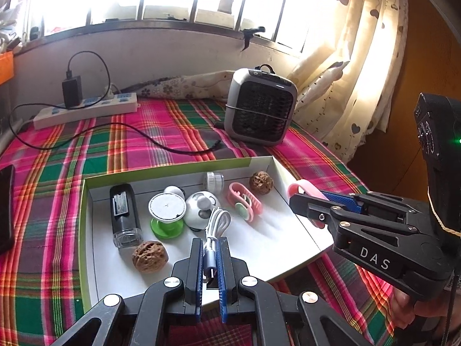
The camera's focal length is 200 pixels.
Operator: Should a rope on the walnut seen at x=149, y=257 be pulled rightwards to centre it in the frame?
1: no 2: yes
Robot: 2
Operator: Which vertical edge of the frame is the closest one to the walnut, left or right?
1: left 2: right
Robot: 1
